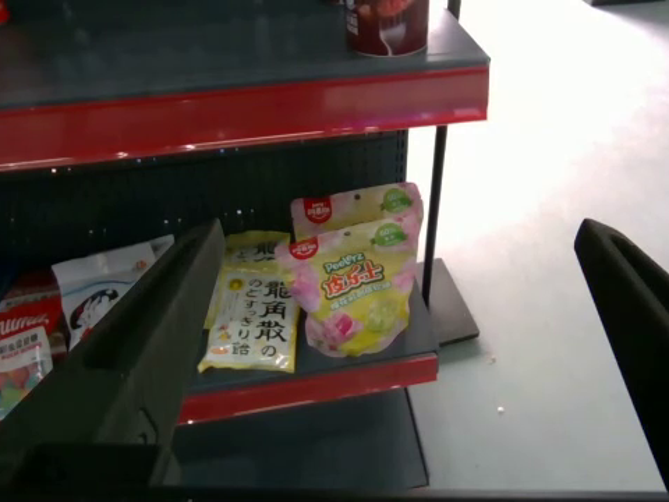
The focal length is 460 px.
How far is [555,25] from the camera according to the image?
2.999m

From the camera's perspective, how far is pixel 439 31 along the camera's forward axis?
386 mm

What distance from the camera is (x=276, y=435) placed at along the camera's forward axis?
1.036 m

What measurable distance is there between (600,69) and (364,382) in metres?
2.679

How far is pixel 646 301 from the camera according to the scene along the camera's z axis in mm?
91

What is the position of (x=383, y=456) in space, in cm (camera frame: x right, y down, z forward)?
(10.8, 44.8, 99.7)

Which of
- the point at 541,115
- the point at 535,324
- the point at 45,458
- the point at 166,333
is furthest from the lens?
the point at 541,115

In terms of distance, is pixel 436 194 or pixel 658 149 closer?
pixel 436 194

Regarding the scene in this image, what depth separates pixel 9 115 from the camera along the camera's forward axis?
32.3cm

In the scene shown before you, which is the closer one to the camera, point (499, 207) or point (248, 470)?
point (248, 470)

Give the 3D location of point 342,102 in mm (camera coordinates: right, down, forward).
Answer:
(6, -110, 342)

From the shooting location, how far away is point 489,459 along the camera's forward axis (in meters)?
1.089

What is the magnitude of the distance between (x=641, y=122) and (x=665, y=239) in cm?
82.0

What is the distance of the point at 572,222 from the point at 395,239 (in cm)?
138.5

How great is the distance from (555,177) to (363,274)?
5.271ft

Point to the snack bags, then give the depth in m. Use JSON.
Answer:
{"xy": [351, 265], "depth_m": 0.581}

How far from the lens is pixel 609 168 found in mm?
1919

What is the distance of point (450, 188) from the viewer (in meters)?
1.851
